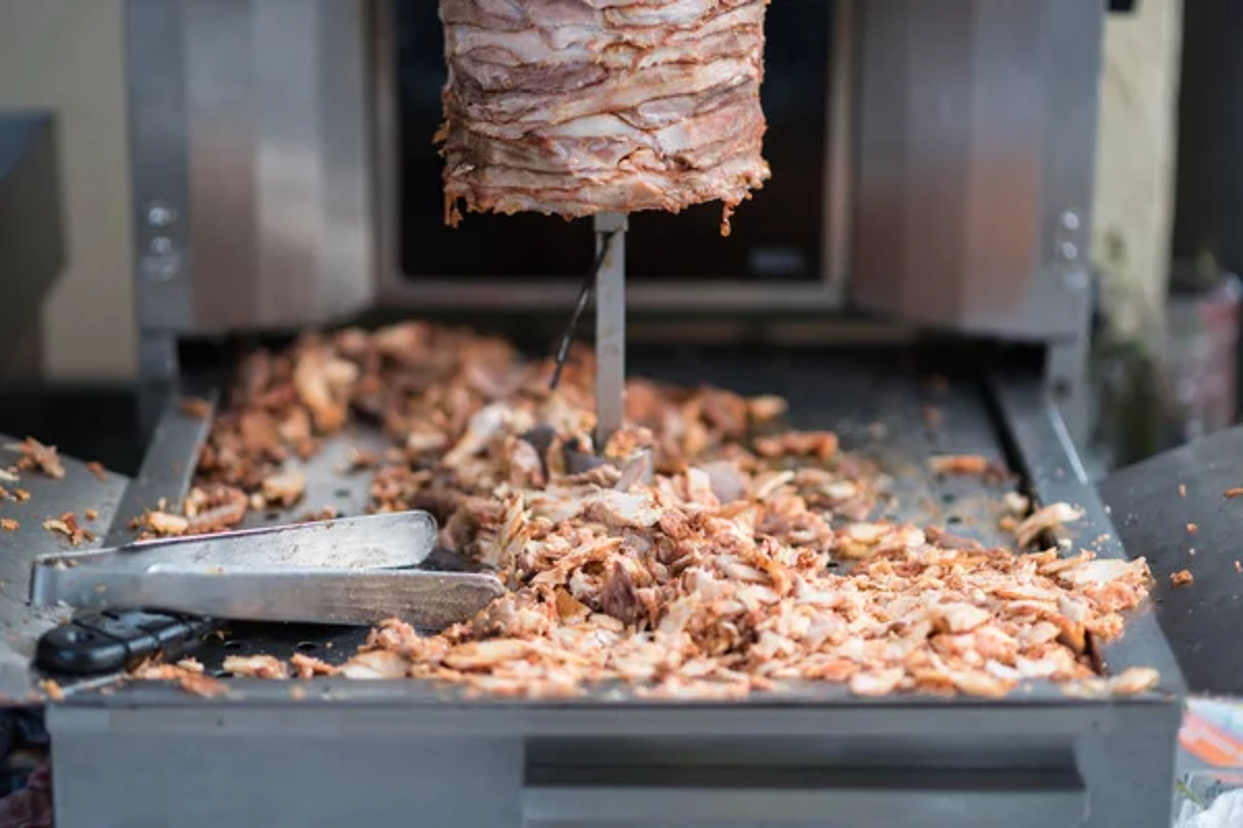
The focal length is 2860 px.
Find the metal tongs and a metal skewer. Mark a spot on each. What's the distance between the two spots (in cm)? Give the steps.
Metal tongs: at (276, 574), depth ≈ 135.2 cm
Metal skewer: at (610, 326), depth ≈ 151.5 cm
Difference across the image ≈ 19.9 cm
Depth difference = 151.5 − 135.2 = 16.3 cm
Total distance = √(difference across the image² + depth difference²) = √(19.9² + 16.3²) = 25.7 cm
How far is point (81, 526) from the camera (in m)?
1.522
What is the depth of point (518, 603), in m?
1.393
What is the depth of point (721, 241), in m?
1.829
